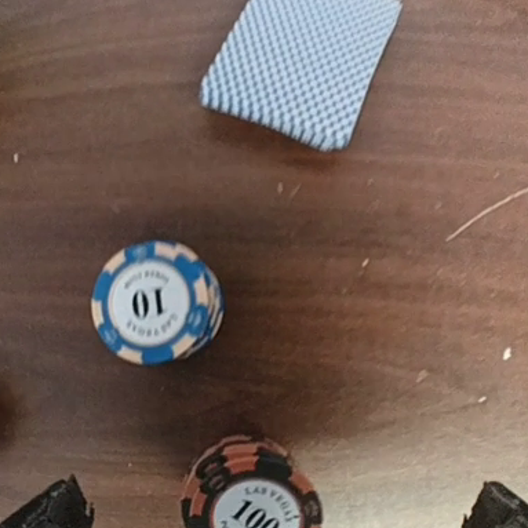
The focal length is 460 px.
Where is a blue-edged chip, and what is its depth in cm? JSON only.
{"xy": [152, 316], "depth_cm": 14.7}
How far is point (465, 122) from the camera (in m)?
0.191
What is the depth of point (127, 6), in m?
0.200
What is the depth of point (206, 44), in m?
0.196
